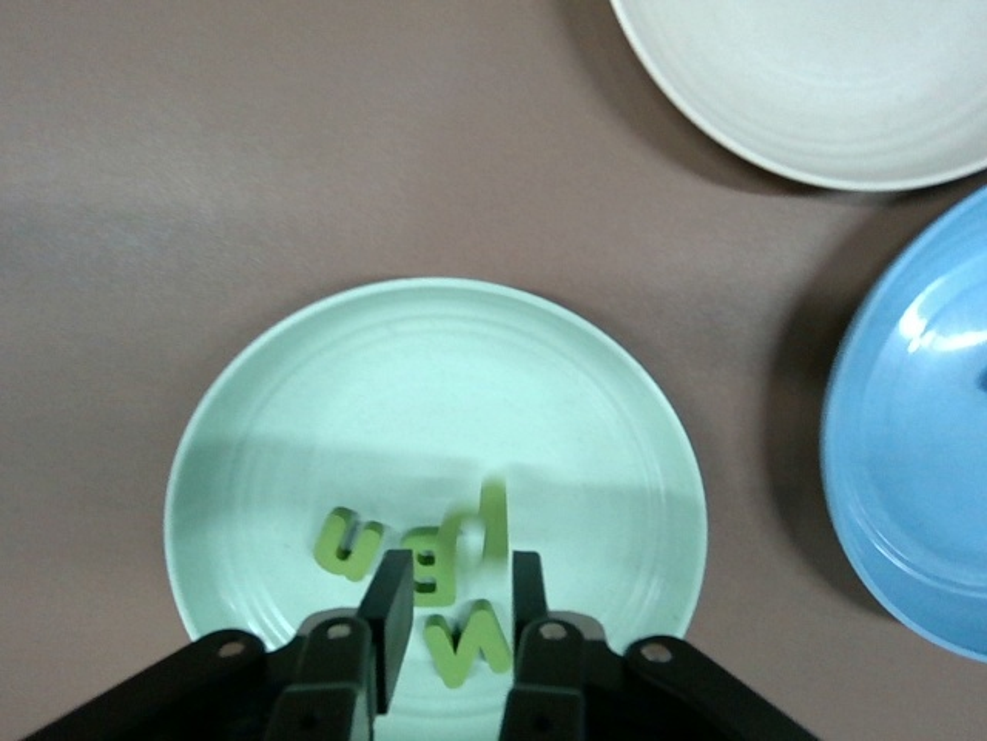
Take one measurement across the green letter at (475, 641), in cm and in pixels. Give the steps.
True span: about 3.0 cm
Endpoints: (432, 657), (502, 632)
Span in pixels = sqrt((502 - 432)^2 + (657 - 632)^2) = 74 px
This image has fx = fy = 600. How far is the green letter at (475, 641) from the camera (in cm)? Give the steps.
Depth = focal length * true span / span in pixels = 600 * 3.0 / 74 = 24.3 cm
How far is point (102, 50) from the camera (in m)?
0.211
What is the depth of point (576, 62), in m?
0.215
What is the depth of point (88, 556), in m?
0.243
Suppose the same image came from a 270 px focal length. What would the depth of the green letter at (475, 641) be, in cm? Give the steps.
Depth = focal length * true span / span in pixels = 270 * 3.0 / 74 = 10.9 cm
